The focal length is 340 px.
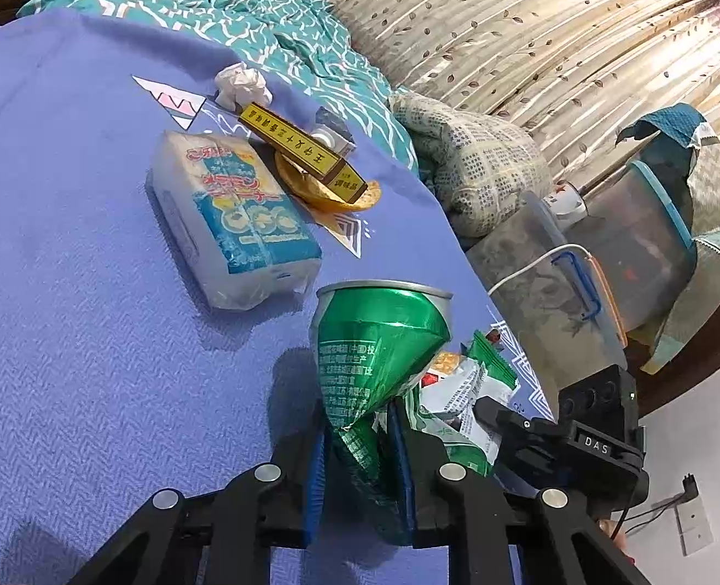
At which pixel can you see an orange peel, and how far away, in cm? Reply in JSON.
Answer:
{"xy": [333, 198], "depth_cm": 26.4}

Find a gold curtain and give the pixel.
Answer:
(560,45)

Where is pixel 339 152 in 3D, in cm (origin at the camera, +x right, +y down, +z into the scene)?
(-2.1, -14.6, 32.8)

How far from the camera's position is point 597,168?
101.7 cm

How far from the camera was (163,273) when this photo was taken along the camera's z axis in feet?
0.44

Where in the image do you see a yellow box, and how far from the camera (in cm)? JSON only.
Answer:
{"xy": [303, 146], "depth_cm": 23.2}

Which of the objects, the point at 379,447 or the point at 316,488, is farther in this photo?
the point at 379,447

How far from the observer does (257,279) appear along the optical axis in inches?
5.32

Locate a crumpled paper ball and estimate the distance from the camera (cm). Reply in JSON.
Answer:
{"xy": [243, 84], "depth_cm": 28.2}

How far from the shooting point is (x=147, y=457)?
86 millimetres

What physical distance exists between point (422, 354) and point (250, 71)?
0.34m

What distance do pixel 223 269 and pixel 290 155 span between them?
0.15 m

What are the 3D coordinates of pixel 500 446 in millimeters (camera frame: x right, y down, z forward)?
(112, 119, 228)

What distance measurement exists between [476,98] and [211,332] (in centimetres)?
155.7

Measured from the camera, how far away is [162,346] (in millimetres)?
115

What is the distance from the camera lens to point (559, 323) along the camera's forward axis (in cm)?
64.6

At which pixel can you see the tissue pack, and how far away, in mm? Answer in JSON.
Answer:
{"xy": [229, 220], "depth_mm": 134}

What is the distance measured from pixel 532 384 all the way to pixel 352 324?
0.45 metres

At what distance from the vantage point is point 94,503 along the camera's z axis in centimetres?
6.3

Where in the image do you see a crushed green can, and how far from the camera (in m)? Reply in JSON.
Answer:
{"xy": [374, 346], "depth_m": 0.105}

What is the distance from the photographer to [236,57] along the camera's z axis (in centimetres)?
29.9

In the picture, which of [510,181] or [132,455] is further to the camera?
[510,181]

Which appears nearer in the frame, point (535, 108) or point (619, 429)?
point (619, 429)
